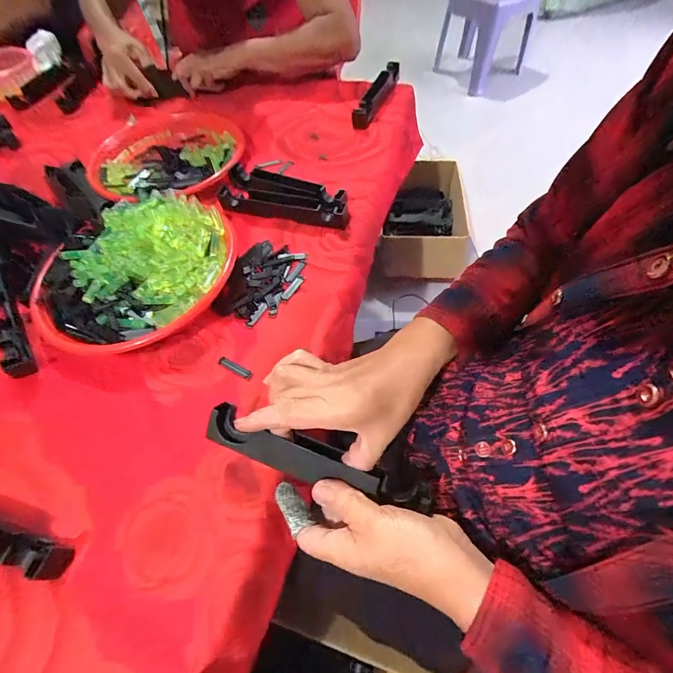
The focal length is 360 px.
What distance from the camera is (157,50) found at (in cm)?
180.7

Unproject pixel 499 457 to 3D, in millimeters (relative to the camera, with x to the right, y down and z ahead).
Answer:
(128, 95, 279)

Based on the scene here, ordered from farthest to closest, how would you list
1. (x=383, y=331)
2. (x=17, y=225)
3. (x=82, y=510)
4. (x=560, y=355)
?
1. (x=383, y=331)
2. (x=17, y=225)
3. (x=82, y=510)
4. (x=560, y=355)

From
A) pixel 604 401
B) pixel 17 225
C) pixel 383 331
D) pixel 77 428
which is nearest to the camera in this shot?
pixel 604 401

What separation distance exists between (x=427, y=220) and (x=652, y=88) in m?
1.006

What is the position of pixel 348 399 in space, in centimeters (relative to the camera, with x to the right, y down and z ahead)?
(1.0, 4.8, 27.6)

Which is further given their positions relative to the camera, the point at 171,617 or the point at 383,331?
the point at 383,331

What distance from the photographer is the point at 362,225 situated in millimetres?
509

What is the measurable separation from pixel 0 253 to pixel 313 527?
538 mm

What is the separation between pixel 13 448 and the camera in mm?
376

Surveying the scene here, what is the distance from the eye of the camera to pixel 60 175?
0.541m

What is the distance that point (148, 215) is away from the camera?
47.4cm

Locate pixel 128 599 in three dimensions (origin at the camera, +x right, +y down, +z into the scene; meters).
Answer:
(-0.176, 0.222, 0.300)

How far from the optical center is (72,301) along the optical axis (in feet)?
1.375

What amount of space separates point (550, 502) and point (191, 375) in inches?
13.93

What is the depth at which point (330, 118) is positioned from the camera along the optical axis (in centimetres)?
68.4

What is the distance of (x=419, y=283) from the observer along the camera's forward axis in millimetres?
1038

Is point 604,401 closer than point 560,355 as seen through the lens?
Yes

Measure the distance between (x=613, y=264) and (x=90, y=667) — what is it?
478 mm

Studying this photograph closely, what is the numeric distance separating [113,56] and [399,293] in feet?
2.585

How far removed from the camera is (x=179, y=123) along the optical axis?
646 mm

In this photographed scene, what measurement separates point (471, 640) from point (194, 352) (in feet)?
1.167

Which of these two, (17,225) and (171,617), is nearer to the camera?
(171,617)
